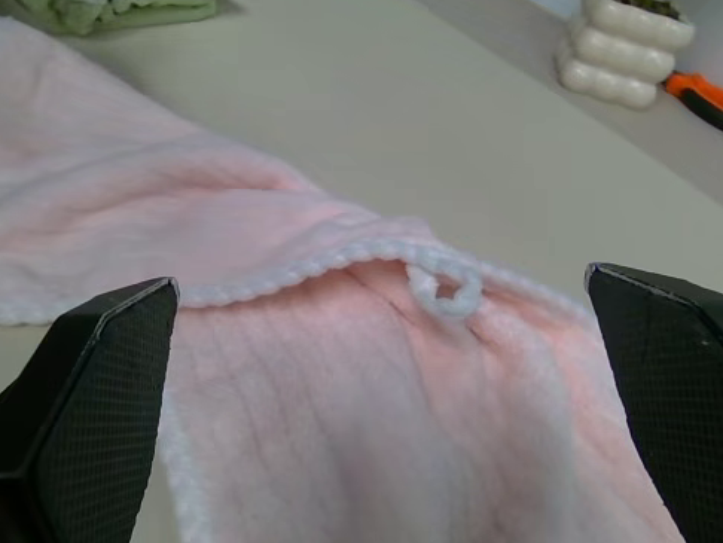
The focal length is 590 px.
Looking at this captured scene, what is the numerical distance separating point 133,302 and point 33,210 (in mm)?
203

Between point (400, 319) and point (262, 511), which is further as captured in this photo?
point (400, 319)

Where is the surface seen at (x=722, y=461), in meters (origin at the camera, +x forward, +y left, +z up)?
(0.071, -0.042, -0.022)

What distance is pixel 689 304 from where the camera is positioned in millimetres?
79

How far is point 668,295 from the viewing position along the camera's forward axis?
0.271ft

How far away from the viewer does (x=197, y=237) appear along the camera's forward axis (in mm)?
261

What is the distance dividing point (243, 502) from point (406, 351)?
9.0cm

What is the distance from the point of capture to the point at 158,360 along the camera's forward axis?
92 millimetres

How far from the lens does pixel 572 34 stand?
1.837 feet

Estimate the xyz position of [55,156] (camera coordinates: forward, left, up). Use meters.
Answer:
(0.280, 0.151, 0.057)

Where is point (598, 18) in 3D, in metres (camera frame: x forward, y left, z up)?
(0.519, -0.207, 0.221)

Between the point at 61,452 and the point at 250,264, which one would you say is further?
the point at 250,264

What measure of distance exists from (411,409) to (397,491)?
3.4 centimetres

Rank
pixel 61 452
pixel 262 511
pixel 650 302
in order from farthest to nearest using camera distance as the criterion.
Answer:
pixel 262 511 > pixel 650 302 > pixel 61 452

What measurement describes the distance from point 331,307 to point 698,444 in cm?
17.6

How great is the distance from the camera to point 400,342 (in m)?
0.245

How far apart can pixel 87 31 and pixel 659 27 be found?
0.463 meters

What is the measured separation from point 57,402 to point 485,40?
1.945ft

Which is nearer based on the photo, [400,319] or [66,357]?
[66,357]

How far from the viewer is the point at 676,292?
0.083m

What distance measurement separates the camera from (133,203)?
269 mm

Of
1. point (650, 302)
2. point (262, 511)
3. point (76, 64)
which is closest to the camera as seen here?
point (650, 302)

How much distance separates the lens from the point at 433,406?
22.8cm
